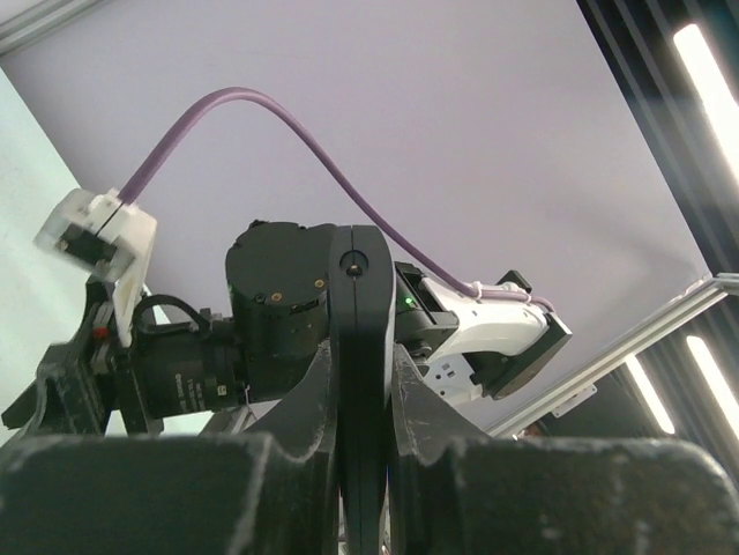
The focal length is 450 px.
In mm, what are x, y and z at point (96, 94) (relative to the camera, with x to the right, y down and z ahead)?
(-465, -313, 749)

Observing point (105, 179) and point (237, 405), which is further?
point (105, 179)

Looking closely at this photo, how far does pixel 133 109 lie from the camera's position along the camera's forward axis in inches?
29.87

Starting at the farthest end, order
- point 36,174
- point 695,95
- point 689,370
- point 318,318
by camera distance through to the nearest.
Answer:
point 689,370, point 695,95, point 36,174, point 318,318

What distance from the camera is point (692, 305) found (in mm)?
912

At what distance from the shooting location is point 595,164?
2.879 feet

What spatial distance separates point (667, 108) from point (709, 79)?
32.5 centimetres

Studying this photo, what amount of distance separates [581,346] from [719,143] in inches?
69.36

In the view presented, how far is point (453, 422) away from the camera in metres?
0.083

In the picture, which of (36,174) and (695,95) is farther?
(695,95)

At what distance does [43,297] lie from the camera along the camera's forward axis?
1.520ft

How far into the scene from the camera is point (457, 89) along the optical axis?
830 mm

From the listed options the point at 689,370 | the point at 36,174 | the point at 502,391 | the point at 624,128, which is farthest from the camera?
the point at 689,370

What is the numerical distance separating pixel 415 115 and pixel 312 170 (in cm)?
21.4

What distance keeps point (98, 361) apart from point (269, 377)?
0.090 meters

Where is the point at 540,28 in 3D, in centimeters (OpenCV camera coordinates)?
(31.5, -47.6, 84.2)

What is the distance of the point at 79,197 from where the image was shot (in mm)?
219

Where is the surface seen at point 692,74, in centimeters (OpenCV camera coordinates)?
(147.5, -95.5, 206.7)

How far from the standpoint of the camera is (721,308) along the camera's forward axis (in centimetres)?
251.6

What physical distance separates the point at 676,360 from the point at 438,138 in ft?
9.590

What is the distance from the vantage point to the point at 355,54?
800 millimetres

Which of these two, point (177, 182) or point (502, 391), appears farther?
point (177, 182)

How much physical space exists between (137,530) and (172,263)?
32.44 inches
